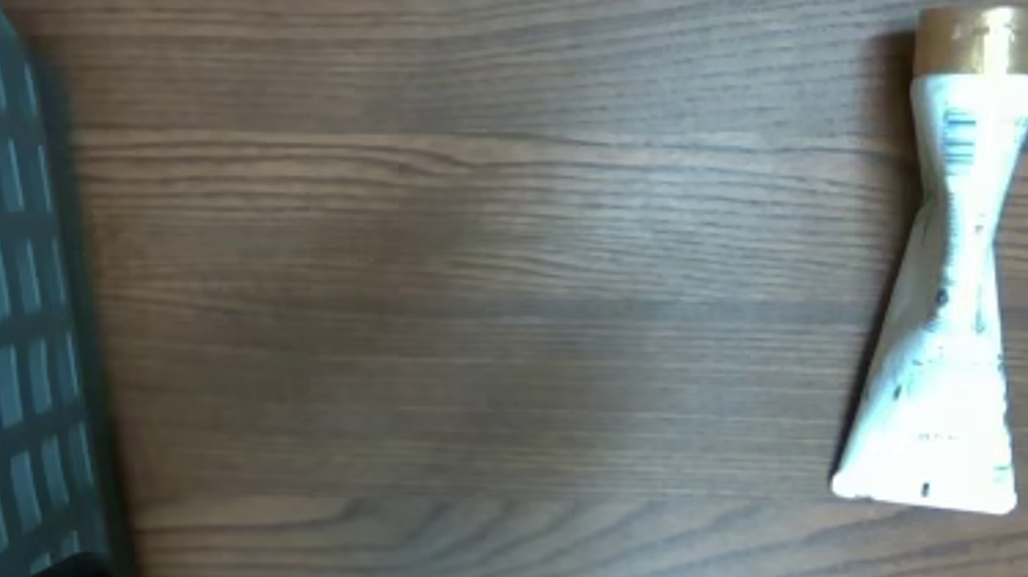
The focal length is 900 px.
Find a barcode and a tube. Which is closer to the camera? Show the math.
Barcode: at (955, 122), depth ≈ 33.8 cm
Tube: at (924, 449), depth ≈ 37.6 cm
Compare the depths: 33.8 < 37.6
Closer: barcode
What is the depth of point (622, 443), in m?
0.401
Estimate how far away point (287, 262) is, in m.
0.395
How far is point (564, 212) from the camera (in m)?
0.393
